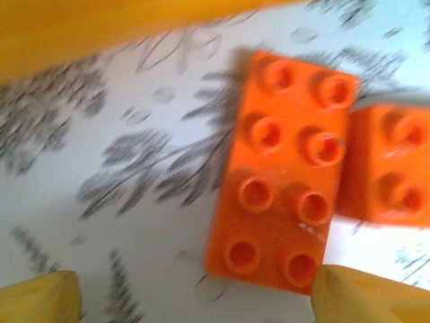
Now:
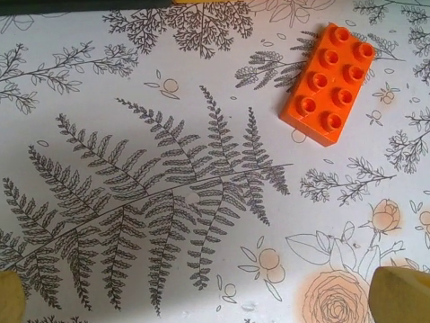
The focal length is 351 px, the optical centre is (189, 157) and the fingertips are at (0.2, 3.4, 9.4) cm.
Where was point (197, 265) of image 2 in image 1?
out of view
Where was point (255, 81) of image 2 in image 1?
[117, 199]
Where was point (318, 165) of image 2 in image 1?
out of view
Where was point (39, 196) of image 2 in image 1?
out of view
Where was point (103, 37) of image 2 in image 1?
out of view
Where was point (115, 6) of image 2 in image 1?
out of view
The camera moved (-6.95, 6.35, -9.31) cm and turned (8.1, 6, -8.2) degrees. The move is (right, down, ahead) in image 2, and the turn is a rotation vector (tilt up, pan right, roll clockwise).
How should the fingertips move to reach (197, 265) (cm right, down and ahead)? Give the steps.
In image 1: out of view, so can't triangulate
Estimated depth ≈ 16.5 cm
Right of the camera = (x - centre x) · depth / focal length = (197 - 189) · 16.5 / 351 = 0.4 cm
Down from the camera = (y - centre y) · depth / focal length = (265 - 157) · 16.5 / 351 = 5.1 cm
From the fingertips = (right, down, depth) - fingertips = (0.4, 5.1, 16.5) - (0.2, 3.4, 9.4) = (0.2, 1.7, 7.1) cm
Between the fingers? no
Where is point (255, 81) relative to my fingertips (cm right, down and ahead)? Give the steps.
In image 1: (117, 199)
Lens distortion: small
With the camera's turn undone = (117, 199) rotated by (-8.1, -6, 8.2) degrees = (66, 238)
Shift in x = 66 - 255 = -189 px
Pixels from centre = 66 - 189 = -123 px
Depth = (focal length · move right - pixels from centre · move ahead) / shift = (351 · (-6.95) - (-123) · (-9.31)) / (-189) = (-2439.45 - 1145.13) / (-189) = -3584.58 / (-189) = 19.0 cm
Right of the camera = (x - centre x) · depth / focal length = (255 - 189) · 19.0 / 351 = 3.6 cm
Down from the camera = (y - centre y) · depth / focal length = (81 - 157) · 19.0 / 351 = -4.1 cm
From the fingertips = (right, down, depth) - fingertips = (3.6, -4.1, 19.0) - (0.2, 3.4, 9.4) = (3.4, -7.5, 9.6) cm
Between the fingers? no
